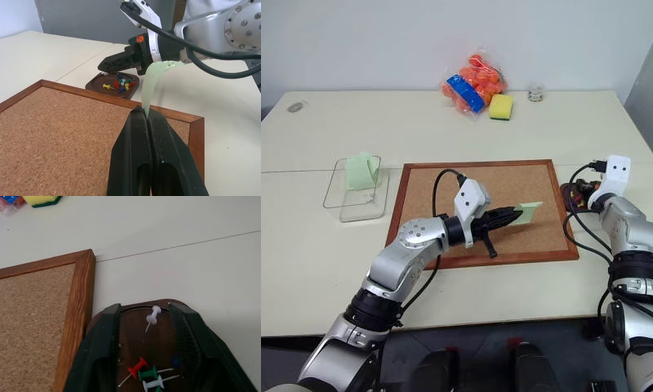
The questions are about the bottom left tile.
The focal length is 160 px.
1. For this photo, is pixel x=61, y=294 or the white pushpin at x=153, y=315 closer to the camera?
The white pushpin at x=153, y=315
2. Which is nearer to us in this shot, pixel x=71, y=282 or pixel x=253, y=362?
Pixel x=253, y=362
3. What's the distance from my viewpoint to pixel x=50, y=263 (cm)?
~20.0 centimetres
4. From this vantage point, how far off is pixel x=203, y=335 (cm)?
~6.5 centimetres
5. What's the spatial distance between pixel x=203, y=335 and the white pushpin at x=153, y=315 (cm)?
~7.2 centimetres
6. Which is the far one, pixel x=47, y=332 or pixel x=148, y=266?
Pixel x=148, y=266
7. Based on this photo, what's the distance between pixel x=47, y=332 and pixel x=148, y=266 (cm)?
~12.0 centimetres
